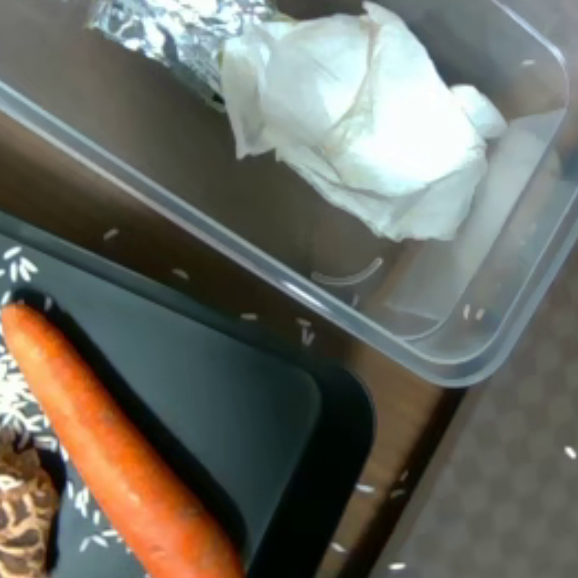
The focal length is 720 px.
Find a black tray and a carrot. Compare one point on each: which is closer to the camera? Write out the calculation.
Black tray: at (252, 413), depth ≈ 28.8 cm
Carrot: at (175, 537), depth ≈ 25.3 cm
Depths: 25.3 < 28.8
Answer: carrot
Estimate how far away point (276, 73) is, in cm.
26.1
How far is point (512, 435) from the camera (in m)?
0.32
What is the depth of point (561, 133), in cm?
25.2
